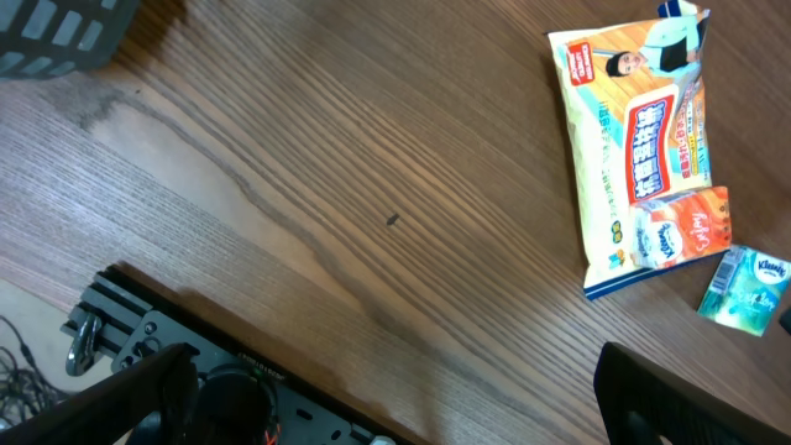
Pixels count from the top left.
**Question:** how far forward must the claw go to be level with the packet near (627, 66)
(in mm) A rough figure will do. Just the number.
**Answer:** 239

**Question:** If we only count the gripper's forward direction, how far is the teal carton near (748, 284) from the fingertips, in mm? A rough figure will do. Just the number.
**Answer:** 231

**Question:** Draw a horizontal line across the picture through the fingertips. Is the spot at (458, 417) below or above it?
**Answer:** below

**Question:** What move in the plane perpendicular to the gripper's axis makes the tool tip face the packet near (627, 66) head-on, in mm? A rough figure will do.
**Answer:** 167 right, 48 up

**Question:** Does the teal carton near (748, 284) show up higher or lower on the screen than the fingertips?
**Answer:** higher

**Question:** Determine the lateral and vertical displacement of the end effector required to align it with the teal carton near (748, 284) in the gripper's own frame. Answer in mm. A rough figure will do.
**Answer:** 321 right, 137 down

